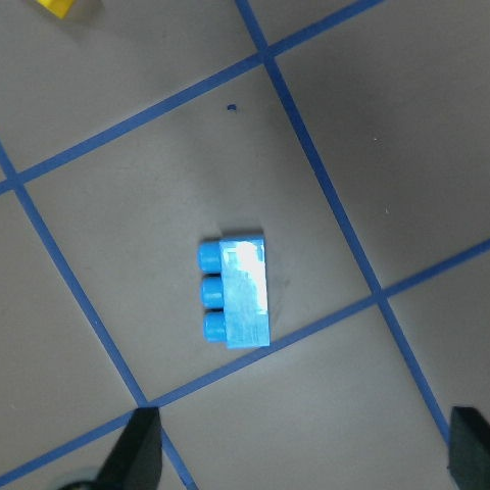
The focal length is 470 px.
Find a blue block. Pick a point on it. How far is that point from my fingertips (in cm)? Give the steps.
Where the fingertips would meet: at (307, 416), depth ≈ 16.0 cm
Blue block: at (235, 291), depth ≈ 37.9 cm
Forward = object depth − fingertip depth = 37.9 − 16.0 = 21.9 cm
Right of the fingertips ≈ -4.1 cm
Down from the fingertips ≈ -2.2 cm
Total distance = √(forward² + right² + down²) = √(21.9² + (-4.1)² + (-2.2)²) = 22.4 cm
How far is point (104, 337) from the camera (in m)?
0.409
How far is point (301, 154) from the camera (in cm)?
39.5
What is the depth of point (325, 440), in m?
0.433
